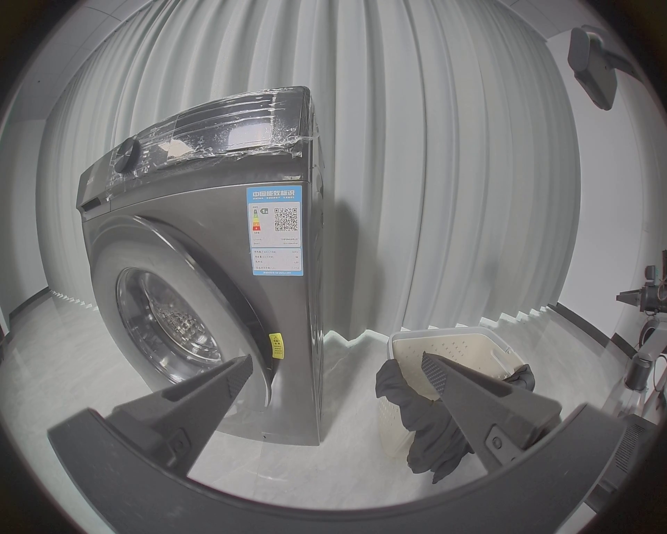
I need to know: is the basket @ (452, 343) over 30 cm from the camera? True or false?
true

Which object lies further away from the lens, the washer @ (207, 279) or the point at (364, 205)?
the point at (364, 205)

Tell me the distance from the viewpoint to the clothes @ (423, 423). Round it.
24 cm

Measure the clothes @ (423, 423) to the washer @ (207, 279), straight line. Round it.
41 cm

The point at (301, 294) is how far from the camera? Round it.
24 cm

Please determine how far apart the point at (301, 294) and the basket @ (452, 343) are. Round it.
55 cm

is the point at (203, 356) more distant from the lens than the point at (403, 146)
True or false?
false

